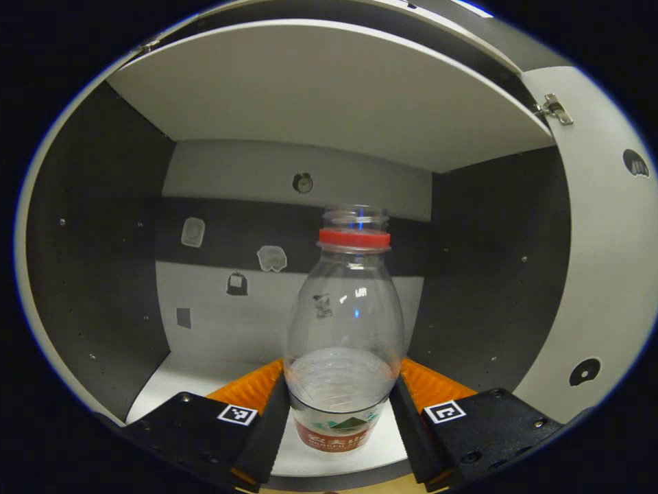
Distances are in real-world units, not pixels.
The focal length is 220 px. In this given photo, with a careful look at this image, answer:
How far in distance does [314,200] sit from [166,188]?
273mm

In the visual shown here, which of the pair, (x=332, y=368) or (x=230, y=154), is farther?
(x=230, y=154)

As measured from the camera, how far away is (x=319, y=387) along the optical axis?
0.08 meters

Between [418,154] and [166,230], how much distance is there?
0.46m

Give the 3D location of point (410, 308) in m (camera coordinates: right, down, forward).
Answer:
(0.171, 0.147, 0.423)

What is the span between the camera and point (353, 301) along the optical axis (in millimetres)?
84

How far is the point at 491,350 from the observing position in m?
0.22

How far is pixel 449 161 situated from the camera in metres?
0.31

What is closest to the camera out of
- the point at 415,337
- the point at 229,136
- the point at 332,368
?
the point at 332,368

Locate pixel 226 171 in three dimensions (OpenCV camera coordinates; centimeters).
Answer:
(-17.3, -14.4, 32.0)

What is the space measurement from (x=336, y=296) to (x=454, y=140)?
0.976ft

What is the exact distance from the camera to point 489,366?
0.700 feet

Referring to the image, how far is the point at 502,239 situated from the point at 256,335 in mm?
446

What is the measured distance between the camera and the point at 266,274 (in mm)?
353

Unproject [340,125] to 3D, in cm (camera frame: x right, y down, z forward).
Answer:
(1.3, -19.1, 25.9)

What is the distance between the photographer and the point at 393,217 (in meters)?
0.39

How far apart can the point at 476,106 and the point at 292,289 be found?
39.8cm

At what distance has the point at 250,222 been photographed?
339 millimetres

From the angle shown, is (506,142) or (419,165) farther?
(419,165)

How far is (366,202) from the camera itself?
0.38 meters

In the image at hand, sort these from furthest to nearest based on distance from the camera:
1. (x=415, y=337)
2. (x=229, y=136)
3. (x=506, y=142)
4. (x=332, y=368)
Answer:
1. (x=415, y=337)
2. (x=229, y=136)
3. (x=506, y=142)
4. (x=332, y=368)

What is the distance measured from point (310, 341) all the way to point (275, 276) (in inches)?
11.17

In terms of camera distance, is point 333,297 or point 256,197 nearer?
point 333,297
